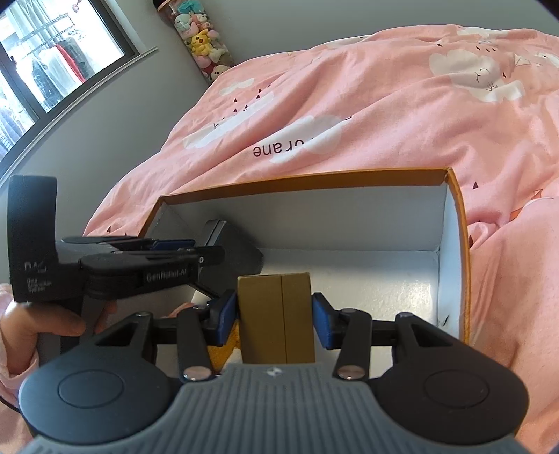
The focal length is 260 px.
distance from the spot at [192, 210] to the spot at [197, 329]?
1) 9 cm
2) 14 cm
3) 23 cm
3
Guess how far the spot at [129, 288] is from the lens.
1) 15 cm
2) 10 cm
3) 22 cm
1
What's the z-distance of the spot at [349, 53] from the camera?
1) 51 cm
2) 36 cm
3) 72 cm
4) 102 cm
2
